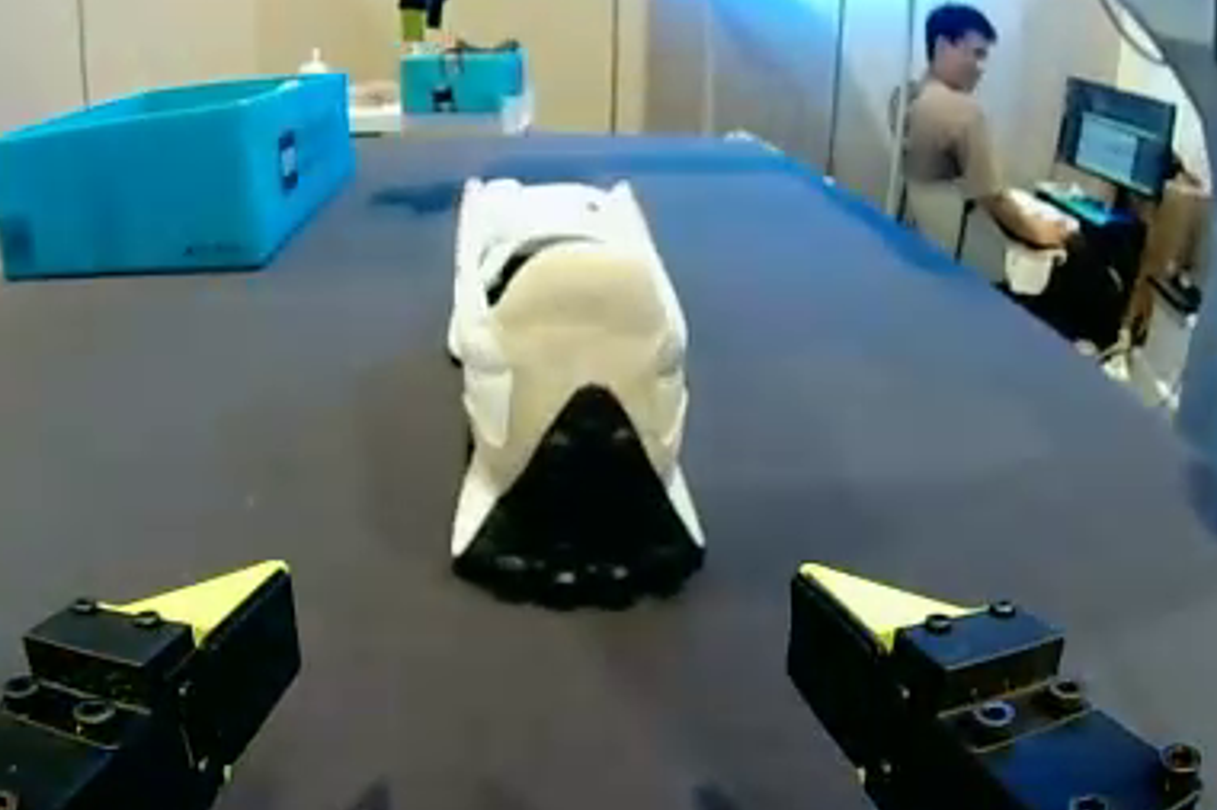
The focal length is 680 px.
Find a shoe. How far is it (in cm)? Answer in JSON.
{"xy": [562, 340], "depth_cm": 21.3}
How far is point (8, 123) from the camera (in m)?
1.720
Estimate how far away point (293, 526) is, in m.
0.257
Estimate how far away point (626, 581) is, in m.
0.230
